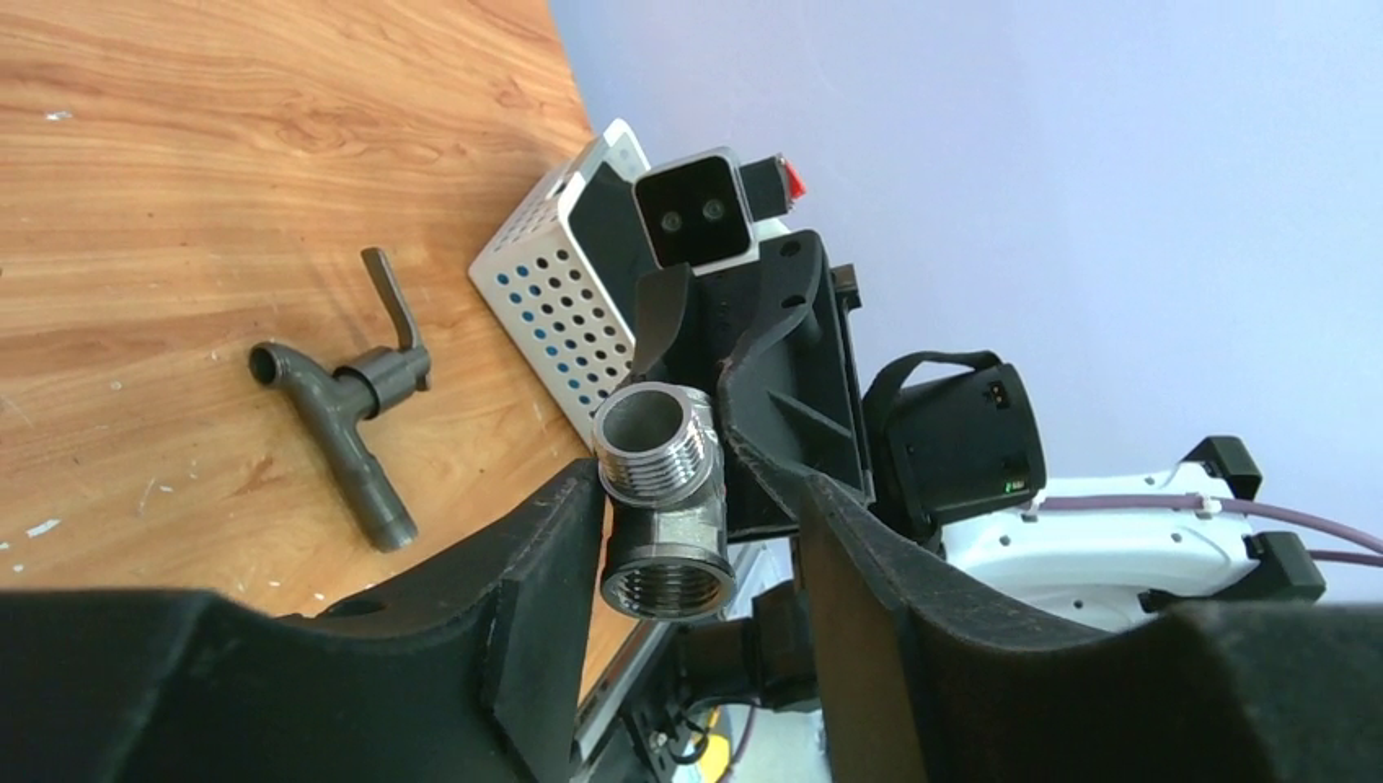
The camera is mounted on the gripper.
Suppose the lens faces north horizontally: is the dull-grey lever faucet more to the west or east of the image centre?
west
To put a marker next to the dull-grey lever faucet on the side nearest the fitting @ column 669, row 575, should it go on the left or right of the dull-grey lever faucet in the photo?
right
